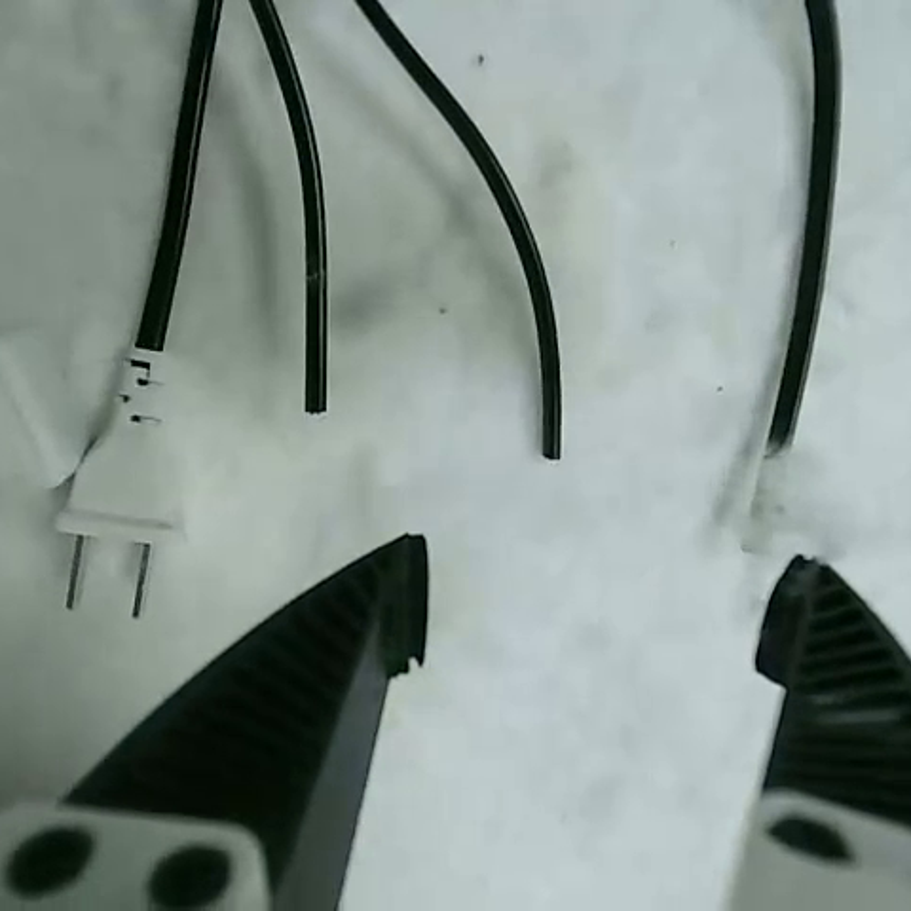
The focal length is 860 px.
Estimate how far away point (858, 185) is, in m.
0.185
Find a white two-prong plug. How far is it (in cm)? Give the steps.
Location: (124, 498)
Opposite edges: (80, 467), (180, 506)
Size in pixels = sqrt((180 - 80)**2 + (506 - 467)**2) = 107 px
Physical size ~ 2.2 cm
Depth = focal length * physical size / size in pixels = 860 * 2.2 / 107 = 17.7 cm
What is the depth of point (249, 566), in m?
0.184
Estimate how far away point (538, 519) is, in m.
0.187
